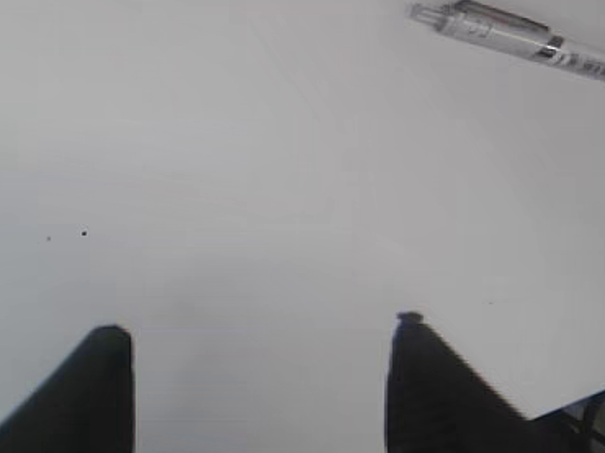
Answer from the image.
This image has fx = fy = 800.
how much to nudge the hand left or right for the grey pen located at x=481, y=25
Report lengths in centimeters.
8.8cm to the right, approximately.
I want to know how far the grey pen located at x=481, y=25 is from the camera. Report lengths in centimeters.
I'd estimate 31.8cm.
